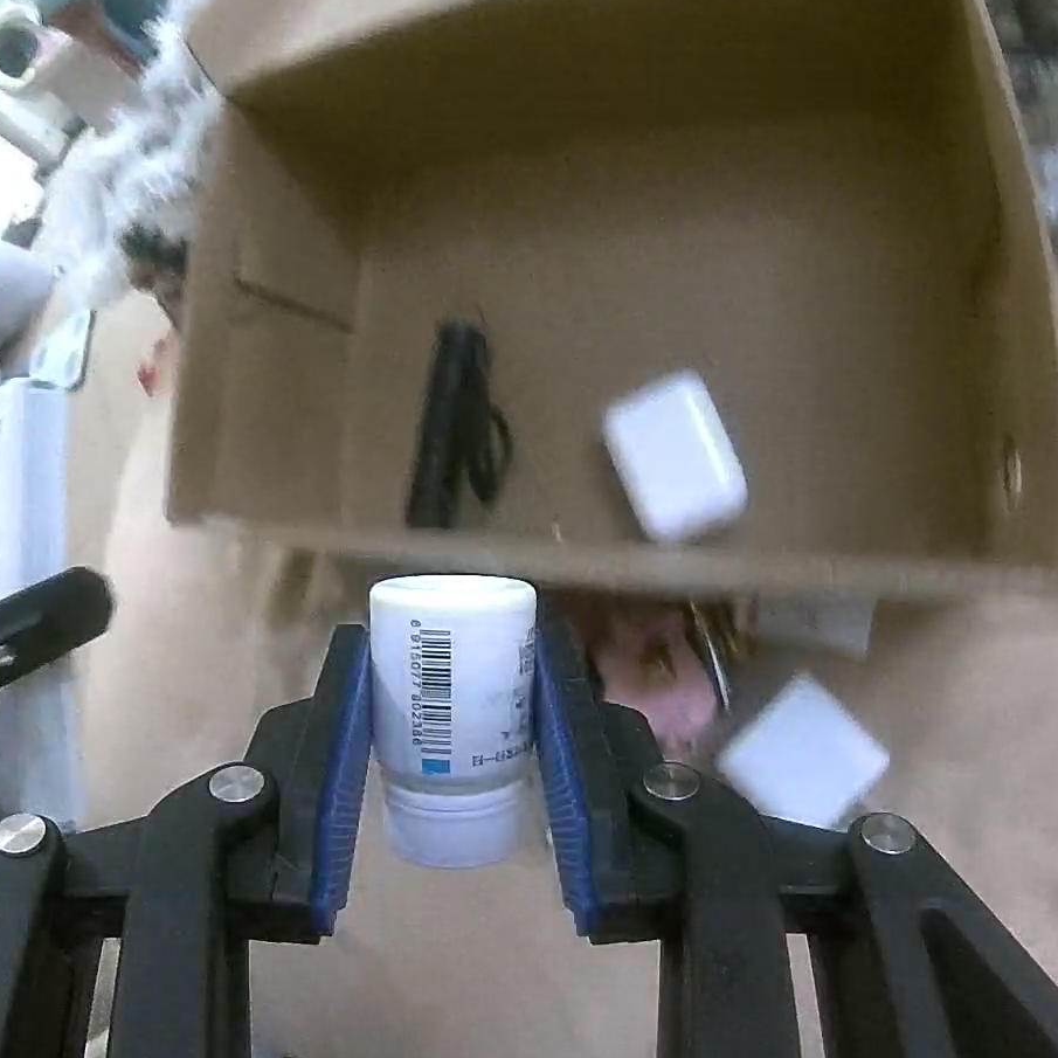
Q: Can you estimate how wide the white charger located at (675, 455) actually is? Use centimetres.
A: About 4.2 centimetres across.
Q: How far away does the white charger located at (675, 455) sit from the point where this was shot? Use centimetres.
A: Depth: 23.9 centimetres.
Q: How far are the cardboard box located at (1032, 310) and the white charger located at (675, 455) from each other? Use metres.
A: I get 0.131 metres.
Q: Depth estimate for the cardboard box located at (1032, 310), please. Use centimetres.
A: Approximately 13.2 centimetres.
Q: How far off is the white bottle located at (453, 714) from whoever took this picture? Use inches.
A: Roughly 4.0 inches.
